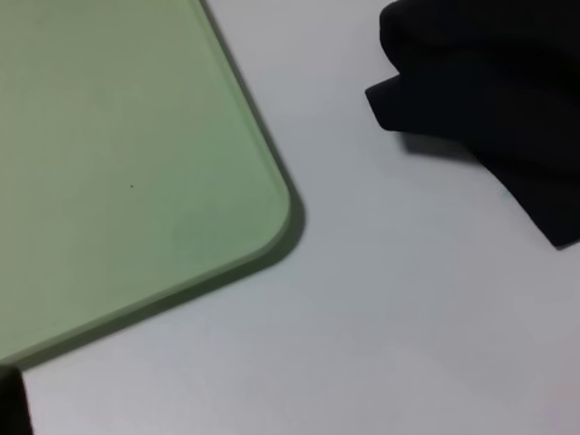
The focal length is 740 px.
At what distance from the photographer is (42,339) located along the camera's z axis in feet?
1.310

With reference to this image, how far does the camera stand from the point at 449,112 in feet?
1.314

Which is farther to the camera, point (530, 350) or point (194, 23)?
point (194, 23)

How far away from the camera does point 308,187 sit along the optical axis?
424 mm

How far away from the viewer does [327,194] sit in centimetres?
42.0

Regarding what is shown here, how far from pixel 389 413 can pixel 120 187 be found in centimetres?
20.5

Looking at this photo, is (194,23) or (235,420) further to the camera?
(194,23)

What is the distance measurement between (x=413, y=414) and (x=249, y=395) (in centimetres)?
8.0

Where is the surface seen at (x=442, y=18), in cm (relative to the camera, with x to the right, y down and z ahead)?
(8.7, -11.3, 42.4)

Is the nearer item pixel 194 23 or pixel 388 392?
pixel 388 392

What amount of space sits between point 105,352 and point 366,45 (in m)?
0.245

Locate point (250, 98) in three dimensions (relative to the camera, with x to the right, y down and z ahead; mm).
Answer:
(-25, -75, 465)

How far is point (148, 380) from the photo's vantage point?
1.246ft

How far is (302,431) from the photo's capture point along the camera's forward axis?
0.352 m

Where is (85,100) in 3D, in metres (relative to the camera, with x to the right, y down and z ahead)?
(-0.131, -0.075, 0.479)

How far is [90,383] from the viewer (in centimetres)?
38.5

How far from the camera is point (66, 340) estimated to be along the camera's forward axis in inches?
15.73

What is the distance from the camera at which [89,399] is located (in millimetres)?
380

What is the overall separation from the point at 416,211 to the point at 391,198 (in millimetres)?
16

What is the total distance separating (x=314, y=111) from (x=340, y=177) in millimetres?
52

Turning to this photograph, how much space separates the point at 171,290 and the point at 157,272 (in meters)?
0.016
